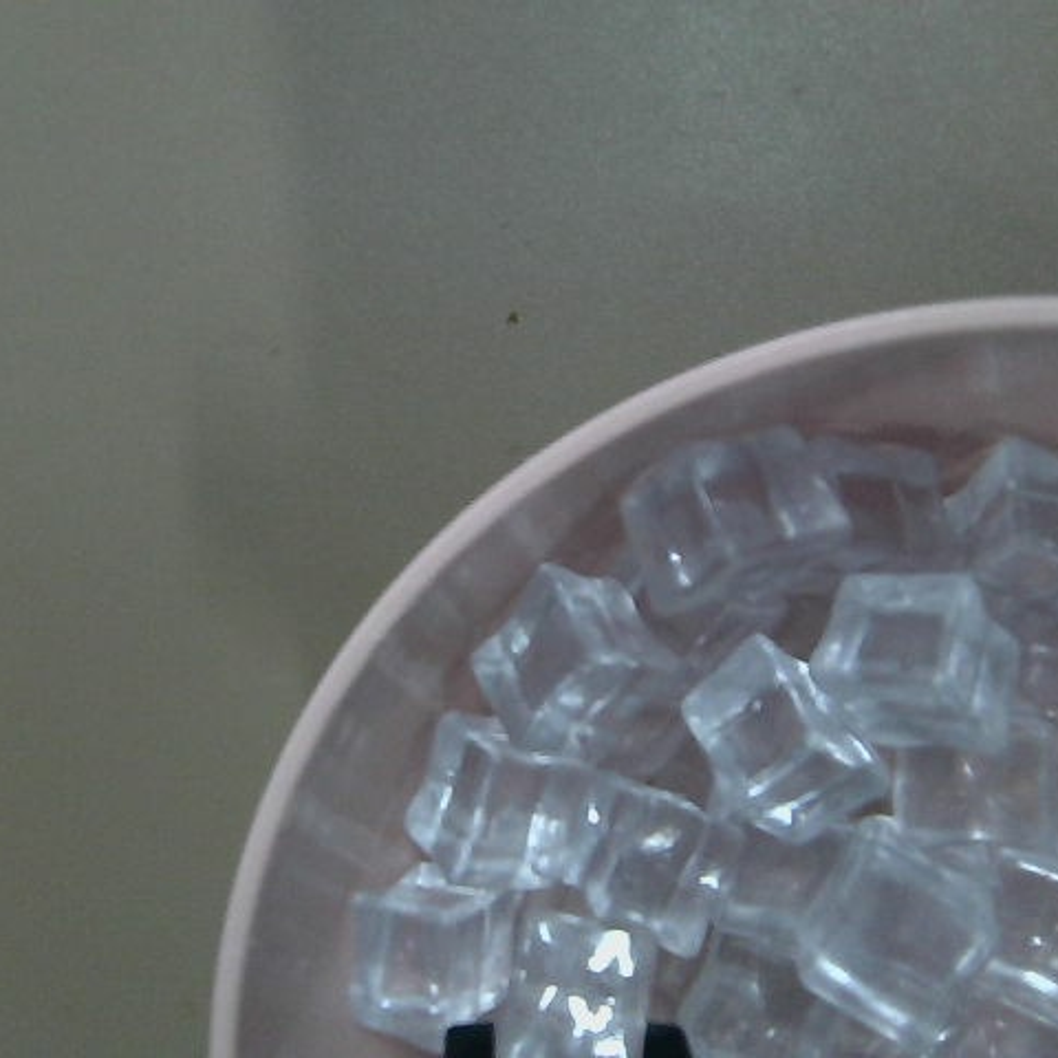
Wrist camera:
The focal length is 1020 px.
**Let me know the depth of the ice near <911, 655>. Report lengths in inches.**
Looks like 6.3 inches.

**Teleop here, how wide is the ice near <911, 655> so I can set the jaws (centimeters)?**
Around 3.1 centimeters across.

